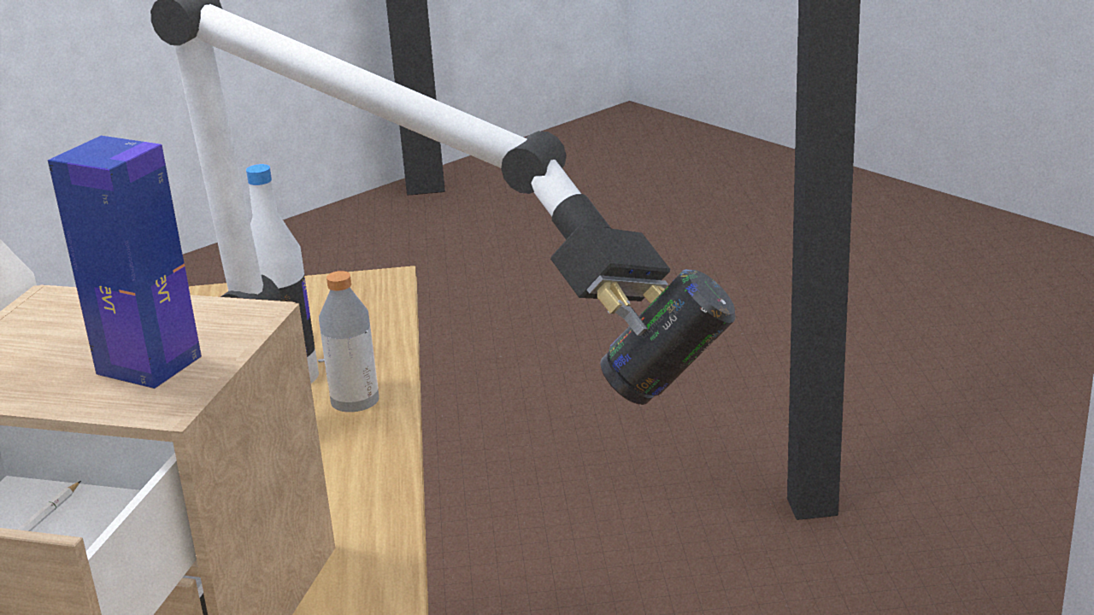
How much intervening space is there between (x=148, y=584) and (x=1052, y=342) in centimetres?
297.7

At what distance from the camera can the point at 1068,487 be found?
310.0cm

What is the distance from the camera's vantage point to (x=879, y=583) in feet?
9.315

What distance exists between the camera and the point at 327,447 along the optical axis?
1.753 m

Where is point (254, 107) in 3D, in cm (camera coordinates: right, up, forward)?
(-93.3, 63.9, 452.5)

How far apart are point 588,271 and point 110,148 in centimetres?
48.6

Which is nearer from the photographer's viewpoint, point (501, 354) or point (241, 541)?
point (241, 541)

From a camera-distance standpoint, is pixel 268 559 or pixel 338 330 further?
pixel 338 330

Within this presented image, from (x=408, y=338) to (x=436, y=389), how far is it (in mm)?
1656

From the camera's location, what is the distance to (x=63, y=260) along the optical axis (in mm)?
4256

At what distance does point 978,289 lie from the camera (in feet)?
13.049

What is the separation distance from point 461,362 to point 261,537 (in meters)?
2.387

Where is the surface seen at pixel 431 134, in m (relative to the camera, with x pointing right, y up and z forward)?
(-0.127, 0.190, 1.558)

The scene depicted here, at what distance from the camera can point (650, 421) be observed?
3444mm

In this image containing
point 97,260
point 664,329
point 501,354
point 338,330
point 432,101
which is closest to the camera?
point 97,260

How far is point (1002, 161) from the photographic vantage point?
441.1cm

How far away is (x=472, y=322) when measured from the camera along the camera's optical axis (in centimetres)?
397.3

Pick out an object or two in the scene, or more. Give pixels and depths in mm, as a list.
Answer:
- box (126, 259): 1230 mm
- pencil (49, 508): 1364 mm
